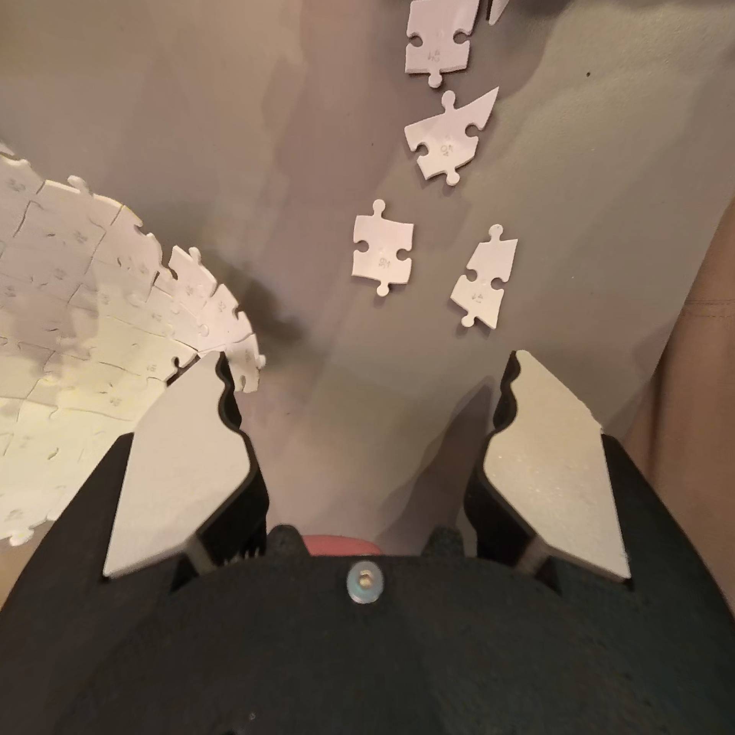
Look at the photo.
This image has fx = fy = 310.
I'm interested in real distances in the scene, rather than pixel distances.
- d(pixel 471,15, pixel 457,109): 34 mm
- d(pixel 727,437, pixel 456,283): 161 mm
- d(pixel 62,165, pixel 734,413): 351 mm
- pixel 471,15 depth (from camera): 127 mm
- pixel 456,283 camera distance: 147 mm
- sensor-to-pixel 652,118 distance: 132 mm
- pixel 727,437 camera distance: 158 mm
- depth at pixel 734,413: 156 mm
